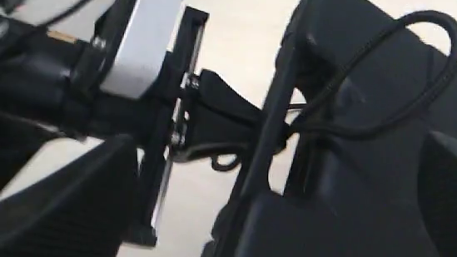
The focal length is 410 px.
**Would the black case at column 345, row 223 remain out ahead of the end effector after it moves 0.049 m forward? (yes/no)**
yes

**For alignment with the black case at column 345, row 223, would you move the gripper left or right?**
right

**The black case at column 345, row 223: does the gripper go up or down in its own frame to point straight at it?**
down

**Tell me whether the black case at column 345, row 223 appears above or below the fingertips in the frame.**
below

